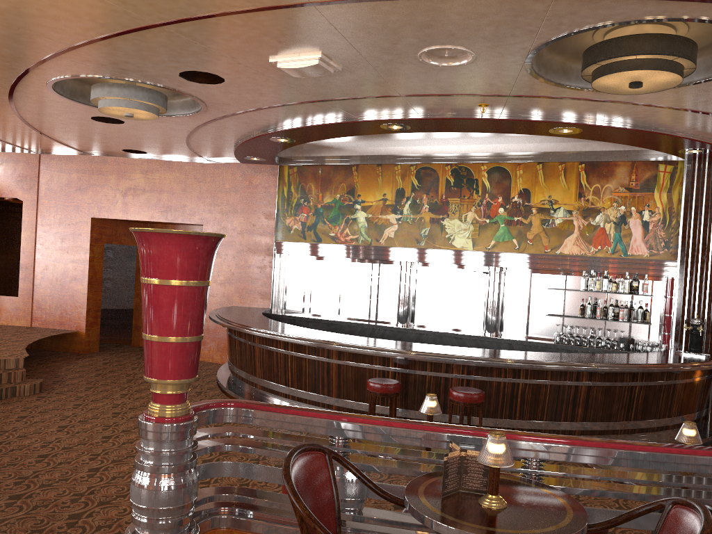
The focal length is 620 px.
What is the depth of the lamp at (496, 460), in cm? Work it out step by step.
Edge pixels: (495, 431), (495, 510)
Physical size ~ 27.8 cm
Size in the image = 510 - 431 = 79 px
Depth = focal length * physical size / size in the image = 620 * 27.8 / 79 = 218.2 cm
